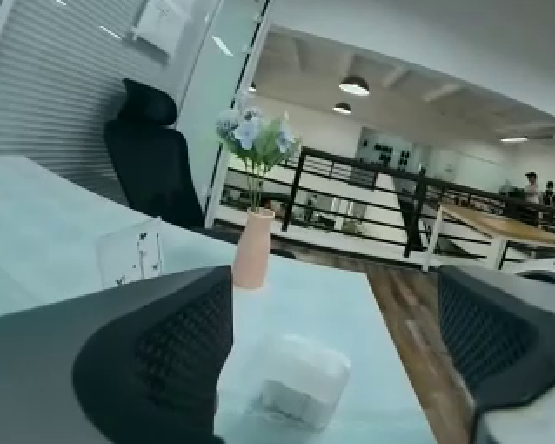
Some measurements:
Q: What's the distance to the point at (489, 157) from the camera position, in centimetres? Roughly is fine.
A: ~329cm
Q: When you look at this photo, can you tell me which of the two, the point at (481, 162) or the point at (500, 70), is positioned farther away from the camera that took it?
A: the point at (481, 162)
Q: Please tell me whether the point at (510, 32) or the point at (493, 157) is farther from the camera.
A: the point at (493, 157)
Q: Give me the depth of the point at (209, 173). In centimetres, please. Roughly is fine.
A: ~246cm
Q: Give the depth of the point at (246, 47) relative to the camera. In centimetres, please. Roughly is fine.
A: ~210cm
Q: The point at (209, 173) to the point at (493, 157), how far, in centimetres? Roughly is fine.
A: ~421cm
